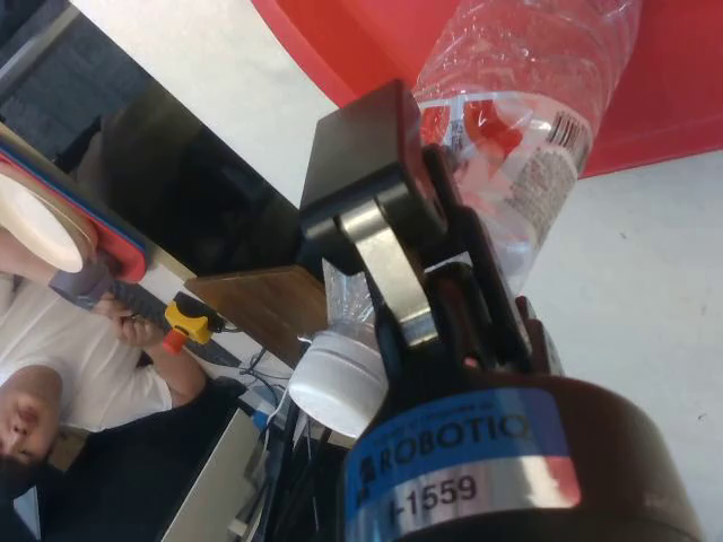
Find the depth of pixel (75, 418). Around 61.1 inches.
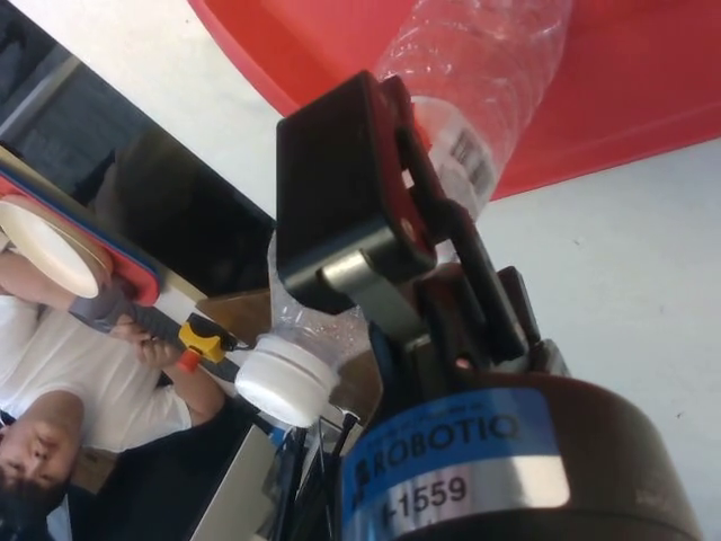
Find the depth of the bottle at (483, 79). Around 11.0 inches.
